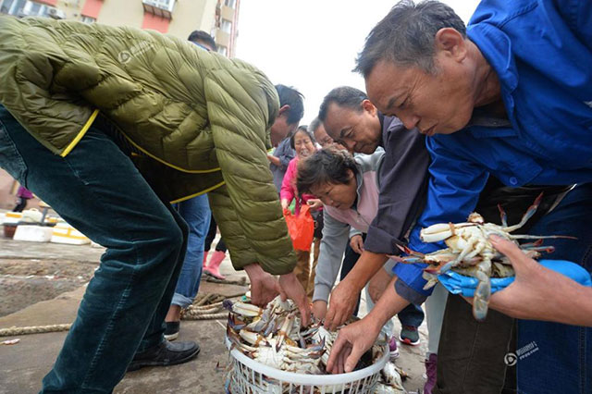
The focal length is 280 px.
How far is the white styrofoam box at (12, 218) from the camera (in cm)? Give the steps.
Opposite edges: (2, 217), (22, 217)
True size ~ 36.1 cm
Size in the image = 22 - 2 = 20 px
Distance from the camera = focal length * true size / size in the image = 280 * 36.1 / 20 = 505.4 cm
